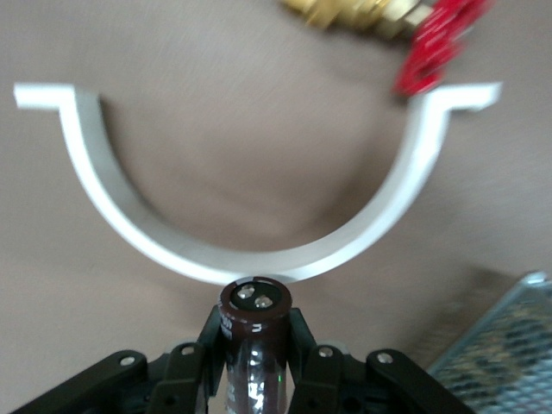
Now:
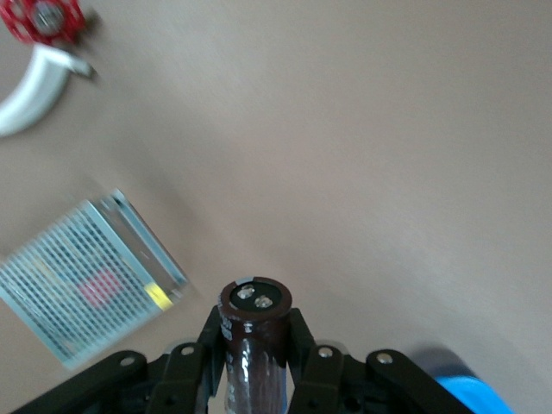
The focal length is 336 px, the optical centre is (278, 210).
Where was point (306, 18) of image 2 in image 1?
out of view
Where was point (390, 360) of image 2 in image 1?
on the gripper
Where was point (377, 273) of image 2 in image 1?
out of view
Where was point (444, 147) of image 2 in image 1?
out of view
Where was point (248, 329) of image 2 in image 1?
moved
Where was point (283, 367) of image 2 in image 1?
moved
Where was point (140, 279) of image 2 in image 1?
out of view
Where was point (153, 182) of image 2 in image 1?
out of view
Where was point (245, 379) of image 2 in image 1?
moved
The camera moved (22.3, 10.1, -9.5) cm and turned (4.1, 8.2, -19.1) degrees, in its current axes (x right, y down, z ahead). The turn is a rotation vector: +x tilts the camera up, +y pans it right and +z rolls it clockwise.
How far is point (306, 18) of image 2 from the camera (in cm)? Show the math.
Match in image 1: out of view, so can't triangulate
Depth ≈ 26.0 cm
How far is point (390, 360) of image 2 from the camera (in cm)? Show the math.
Match in image 1: it moves with the camera, so can't triangulate
Depth ≈ 11.0 cm
